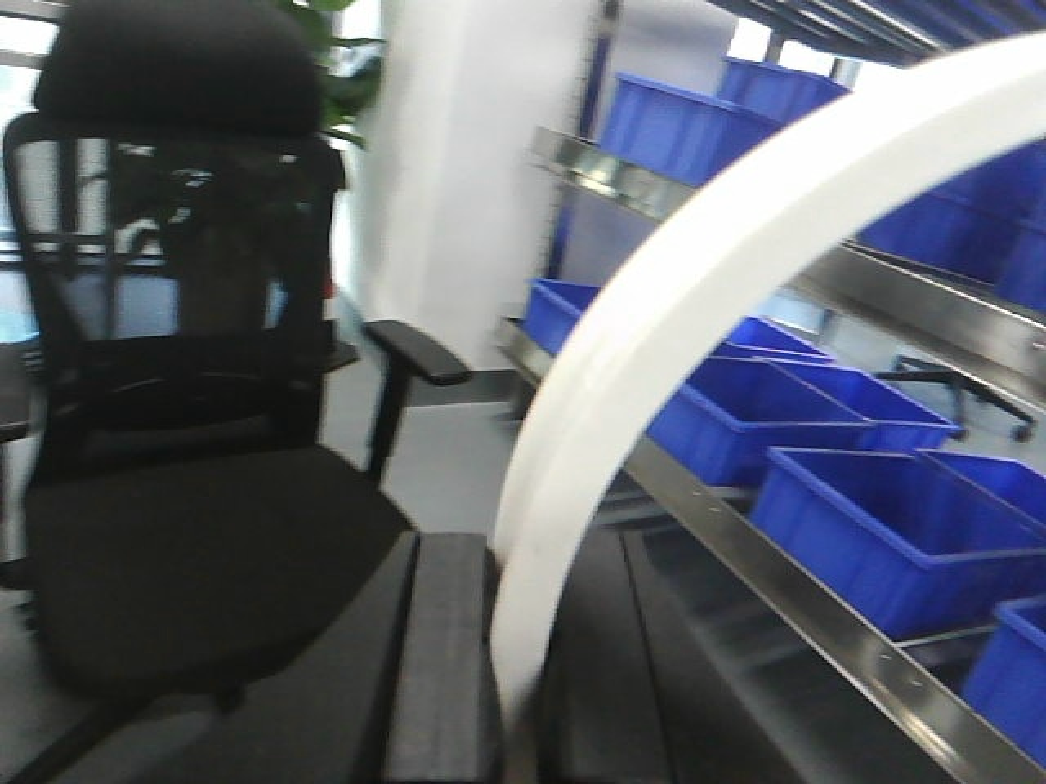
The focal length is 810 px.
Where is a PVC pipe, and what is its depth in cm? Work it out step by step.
Position in the image: (687, 276)
Edges: (502, 566), (971, 47)
Span in pixels = √((971 − 502)² + (566 − 47)²) = 700 px
Actual span ≈ 7.1 cm
Depth = focal length × actual span ÷ span in pixels = 810 × 7.1 ÷ 700 = 8.2 cm
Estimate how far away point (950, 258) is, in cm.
162.5
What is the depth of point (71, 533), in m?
1.084
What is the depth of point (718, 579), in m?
1.891
